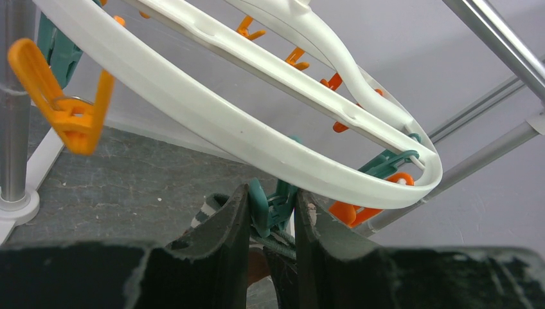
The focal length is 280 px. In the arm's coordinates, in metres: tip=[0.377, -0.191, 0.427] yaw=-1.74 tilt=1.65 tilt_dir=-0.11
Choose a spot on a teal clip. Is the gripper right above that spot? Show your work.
Teal clip: pixel (271, 208)
Where the gripper would land: below the image
Error right in the image ~ 0.000 m
Error up in the image ~ -0.011 m, after correcting for the viewing angle (in raw pixels, the point is above the landing spot)
Image right, in the arm's axes = (cos(yaw), sin(yaw)) = (cos(-1.74), sin(-1.74)) = (-0.168, -0.986)
Image up, in the arm's axes = (-sin(yaw), cos(yaw)) = (0.986, -0.168)
Move = error right * image right + error up * image up = 0.000 * (-0.168, -0.986) + (-0.011) * (0.986, -0.168) = (-0.011, 0.002) m
New position = tip + move = (0.377, -0.191) + (-0.011, 0.002) = (0.366, -0.189) m
Length of the move = sqrt((-0.011)**2 + 0.002**2) = 0.011 m
Lined up (within 0.02 m)? 0.011 < 0.02, so yes
